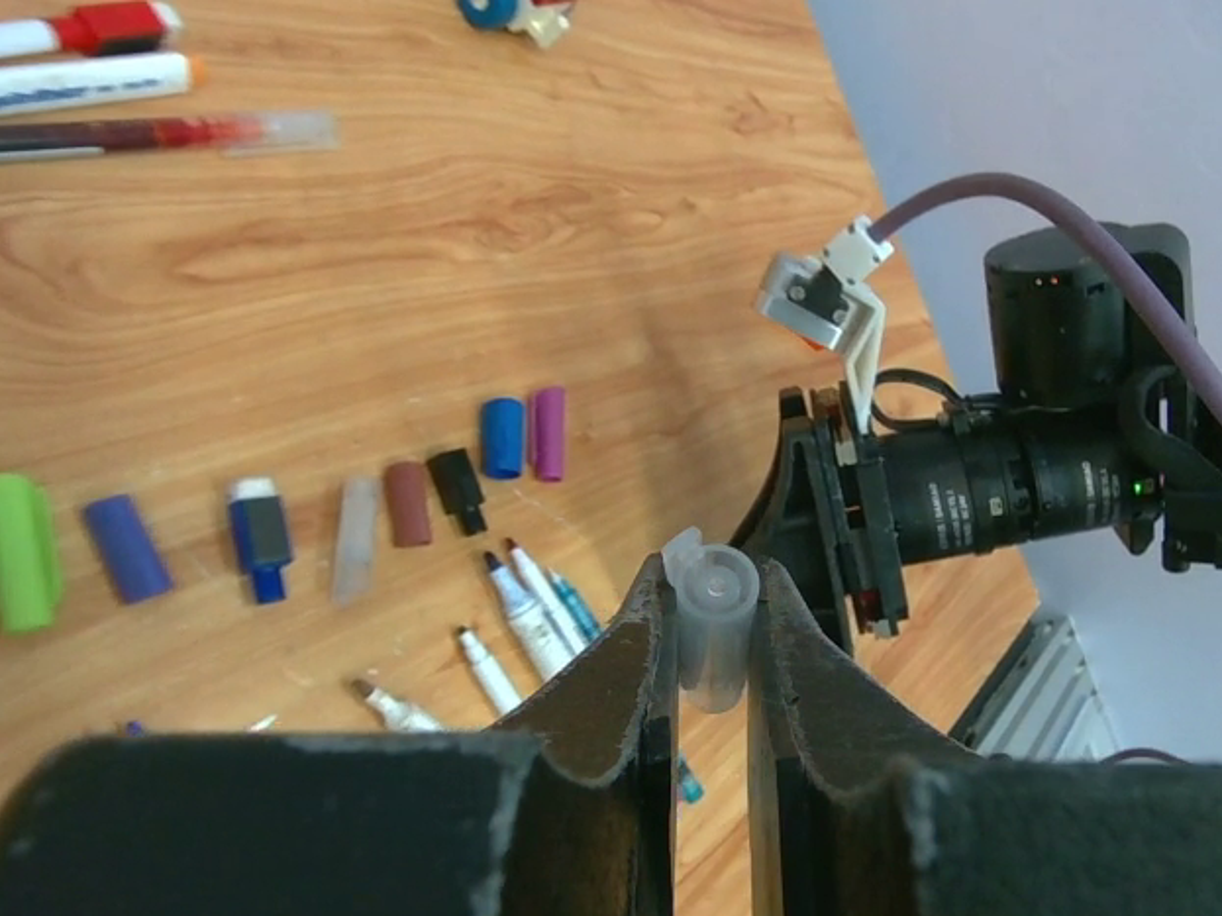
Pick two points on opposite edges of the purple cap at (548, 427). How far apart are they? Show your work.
Physical span: about 4.0 cm
Edge pixels: (548, 389), (548, 479)
Span in pixels = 479 - 389 = 90 px
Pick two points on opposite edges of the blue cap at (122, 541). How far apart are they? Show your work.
Physical span: about 3.0 cm
Edge pixels: (103, 501), (149, 596)
Span in pixels = sqrt((149 - 103)^2 + (596 - 501)^2) = 106 px
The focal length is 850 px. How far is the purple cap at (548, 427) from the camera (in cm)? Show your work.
Distance = focal length * physical span / span in pixels = 850 * 4.0 / 90 = 37.8 cm
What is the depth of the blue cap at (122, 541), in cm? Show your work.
Distance = focal length * physical span / span in pixels = 850 * 3.0 / 106 = 24.1 cm
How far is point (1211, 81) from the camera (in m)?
0.602
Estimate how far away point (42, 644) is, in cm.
22.4
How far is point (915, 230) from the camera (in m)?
0.739
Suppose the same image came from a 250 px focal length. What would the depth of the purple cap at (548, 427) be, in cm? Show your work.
Distance = focal length * physical span / span in pixels = 250 * 4.0 / 90 = 11.1 cm
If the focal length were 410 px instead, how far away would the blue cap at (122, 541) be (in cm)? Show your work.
Distance = focal length * physical span / span in pixels = 410 * 3.0 / 106 = 11.6 cm
